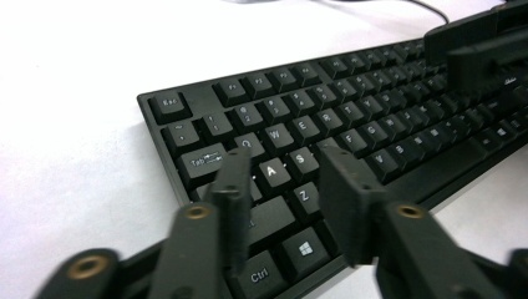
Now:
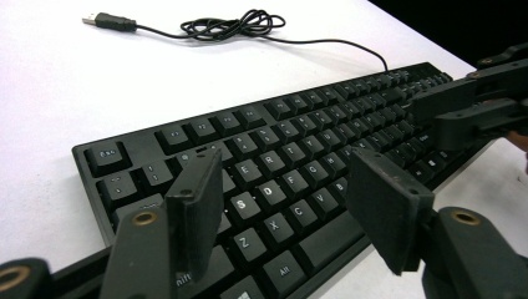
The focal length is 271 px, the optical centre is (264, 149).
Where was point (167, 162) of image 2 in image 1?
[226, 114]
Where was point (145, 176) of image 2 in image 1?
[206, 126]
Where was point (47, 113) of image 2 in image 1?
[109, 65]
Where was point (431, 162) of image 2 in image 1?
[501, 131]
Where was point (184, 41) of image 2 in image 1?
out of view
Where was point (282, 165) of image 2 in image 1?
[340, 123]
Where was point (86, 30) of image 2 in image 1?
out of view
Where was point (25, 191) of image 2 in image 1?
[96, 135]
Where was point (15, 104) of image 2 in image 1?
[81, 55]
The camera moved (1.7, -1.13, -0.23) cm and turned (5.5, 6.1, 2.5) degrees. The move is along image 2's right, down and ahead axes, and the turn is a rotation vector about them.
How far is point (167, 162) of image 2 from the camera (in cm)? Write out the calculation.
Match in image 1: (226, 114)
Lens distortion: small
Without the rotation = (226, 114) rotated by (-5.5, -6.1, -2.5) degrees = (195, 142)
Parallax in x = 195 - 167 = 28 px
Pixels from centre = 195 - 264 = -69 px
Depth = (focal length · move right - pixels from centre · move ahead) / parallax = (271 · 1.7 - (-69) · (-0.23)) / 28 = (460.7 - 15.87) / 28 = 444.83 / 28 = 15.9 cm
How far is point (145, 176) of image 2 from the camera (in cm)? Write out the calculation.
Match in image 1: (206, 126)
Lens distortion: small
Without the rotation = (206, 126) rotated by (-5.5, -6.1, -2.5) degrees = (175, 155)
Parallax in x = 175 - 145 = 30 px
Pixels from centre = 175 - 264 = -89 px
Depth = (focal length · move right - pixels from centre · move ahead) / parallax = (271 · 1.7 - (-89) · (-0.23)) / 30 = (460.7 - 20.47) / 30 = 440.23 / 30 = 14.7 cm
